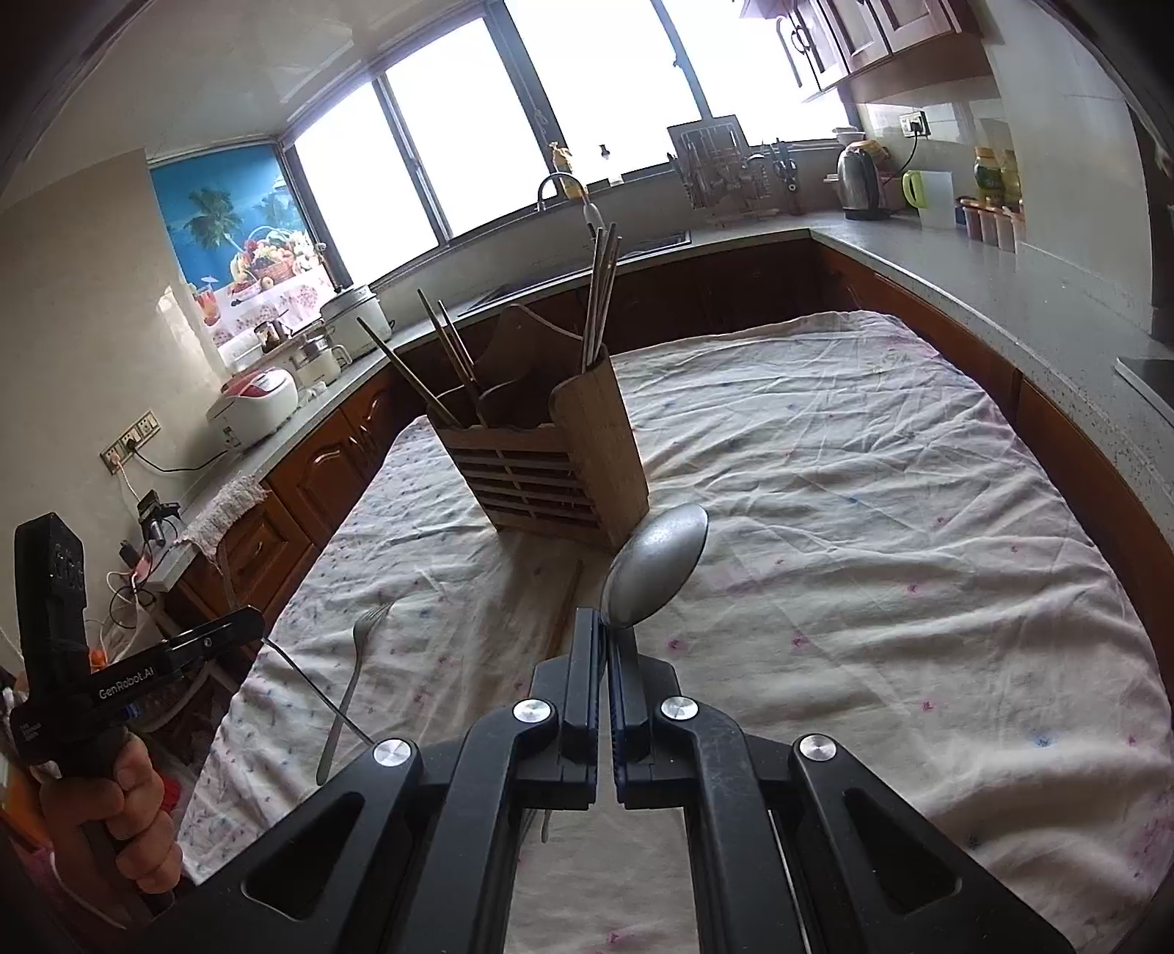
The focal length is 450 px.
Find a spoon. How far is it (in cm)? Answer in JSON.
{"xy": [656, 565], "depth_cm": 10.7}
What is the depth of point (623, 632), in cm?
11.1
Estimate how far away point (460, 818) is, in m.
0.052
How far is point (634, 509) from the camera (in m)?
0.360
